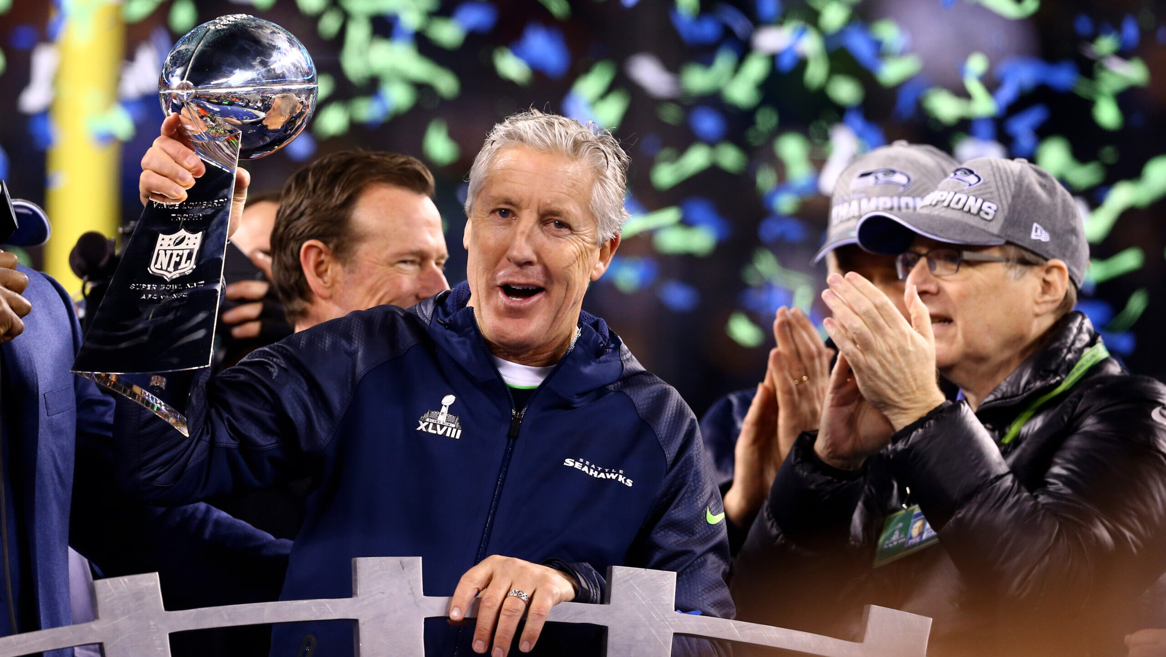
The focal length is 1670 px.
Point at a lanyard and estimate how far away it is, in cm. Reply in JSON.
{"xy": [1065, 385], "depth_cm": 185.9}
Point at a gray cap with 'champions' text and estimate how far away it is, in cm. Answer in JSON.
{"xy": [990, 213], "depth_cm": 193.5}
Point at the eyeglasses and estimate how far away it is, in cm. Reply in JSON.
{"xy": [947, 260], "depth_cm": 196.4}
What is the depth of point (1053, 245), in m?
1.948
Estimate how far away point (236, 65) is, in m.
1.436
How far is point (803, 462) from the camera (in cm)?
193.0
